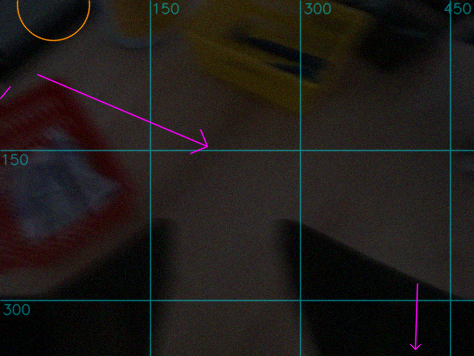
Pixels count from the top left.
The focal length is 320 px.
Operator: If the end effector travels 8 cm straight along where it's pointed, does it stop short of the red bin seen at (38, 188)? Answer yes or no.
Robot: Yes
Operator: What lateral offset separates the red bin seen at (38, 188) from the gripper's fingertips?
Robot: 16.0 cm left
